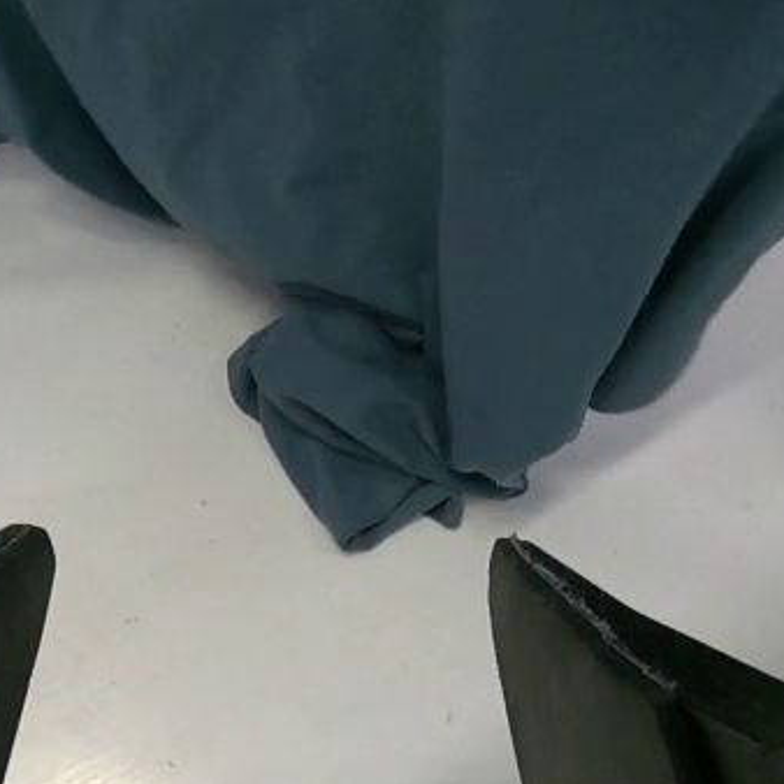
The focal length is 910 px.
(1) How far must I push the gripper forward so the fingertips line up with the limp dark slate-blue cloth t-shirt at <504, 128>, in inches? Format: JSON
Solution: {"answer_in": 9.2}
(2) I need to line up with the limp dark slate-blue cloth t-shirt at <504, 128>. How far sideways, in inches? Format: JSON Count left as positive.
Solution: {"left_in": -3.2}
